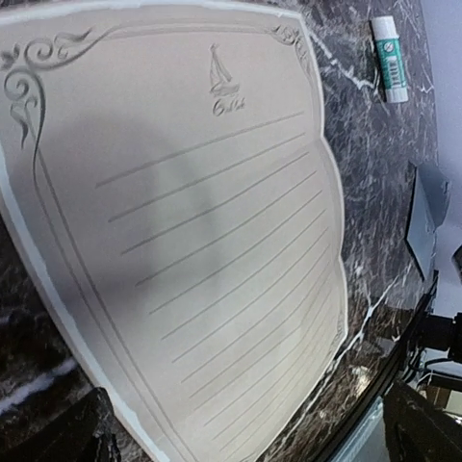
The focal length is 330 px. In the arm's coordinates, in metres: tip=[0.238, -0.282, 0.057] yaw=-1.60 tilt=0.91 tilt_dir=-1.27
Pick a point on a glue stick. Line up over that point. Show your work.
Glue stick: pixel (383, 26)
Spot straight below the gripper: (155, 356)
Gap right in the picture: about 0.247 m
Gap up in the picture: about 0.222 m
Picture right, in the arm's axes = (cos(yaw), sin(yaw)) = (cos(-1.60), sin(-1.60)) = (-0.029, -1.000)
Picture up, in the arm's axes = (-sin(yaw), cos(yaw)) = (1.000, -0.029)
Move = gap right * picture right + gap up * picture up = 0.247 * (-0.029, -1.000) + 0.222 * (1.000, -0.029) = (0.215, -0.253) m
Goal = tip + move = (0.238, -0.282) + (0.215, -0.253) = (0.453, -0.535) m
Length of the move = sqrt(0.215^2 + (-0.253)^2) = 0.332 m
Lined up before the move (within 0.02 m)? 0.332 >= 0.02, so no
